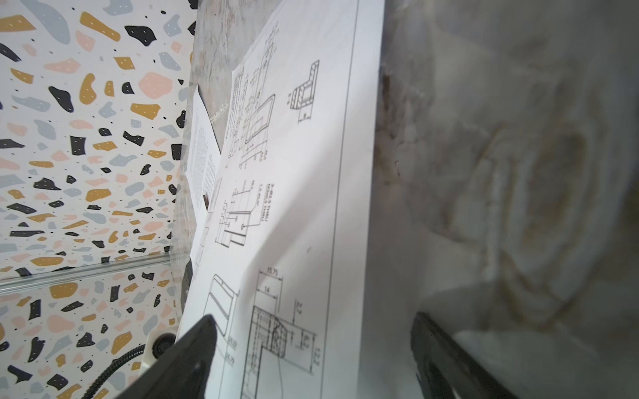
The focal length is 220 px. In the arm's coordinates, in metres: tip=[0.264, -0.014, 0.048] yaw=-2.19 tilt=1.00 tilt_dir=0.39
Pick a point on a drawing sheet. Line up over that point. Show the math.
Drawing sheet: pixel (203, 162)
Going straight down, the gripper lands at: (368, 300)
Gap right in the image ≈ -0.356 m
Gap up in the image ≈ 0.108 m
Image right, in the arm's axes = (cos(yaw), sin(yaw)) = (cos(-2.19), sin(-2.19)) = (-0.580, -0.814)
Image up, in the arm's axes = (-sin(yaw), cos(yaw)) = (0.814, -0.580)
Move = gap right · image right + gap up · image up = -0.356 · (-0.580, -0.814) + 0.108 · (0.814, -0.580) = (0.294, 0.227) m
Target = tip + move = (0.264, -0.014) + (0.294, 0.227) = (0.558, 0.213) m
Distance to move = √(0.294² + 0.227²) = 0.371 m
Lined up before moving (within 0.02 m)? 0.371 ≥ 0.02, so no
